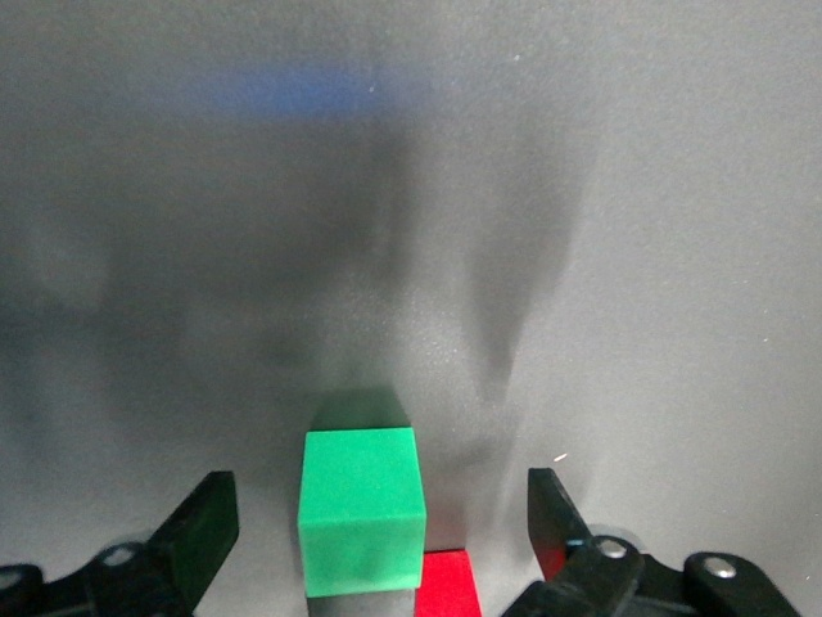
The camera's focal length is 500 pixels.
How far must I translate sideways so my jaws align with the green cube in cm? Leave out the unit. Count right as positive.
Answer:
-0.4
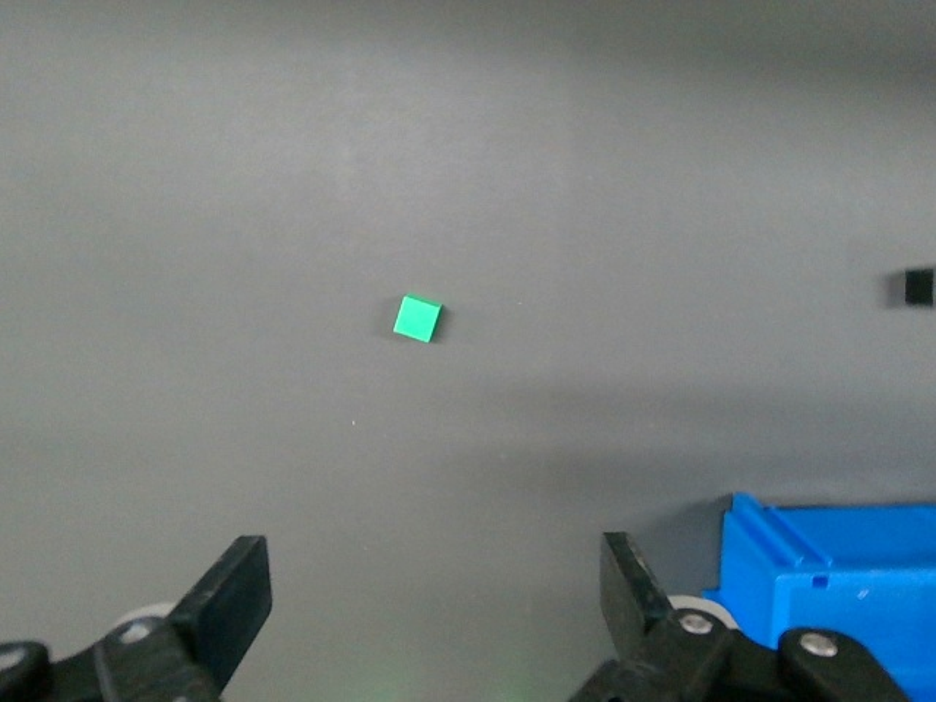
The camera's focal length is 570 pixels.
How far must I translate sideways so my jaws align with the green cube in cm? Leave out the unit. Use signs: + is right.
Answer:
-4.2
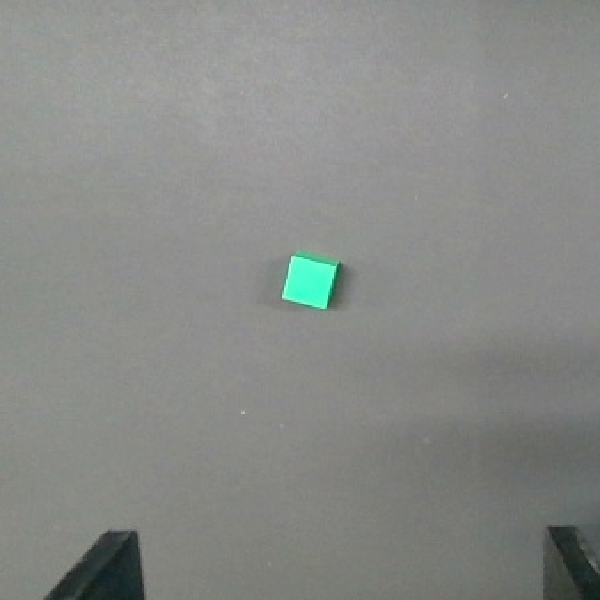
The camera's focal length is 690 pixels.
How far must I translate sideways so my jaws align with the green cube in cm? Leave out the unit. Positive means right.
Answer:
-5.2
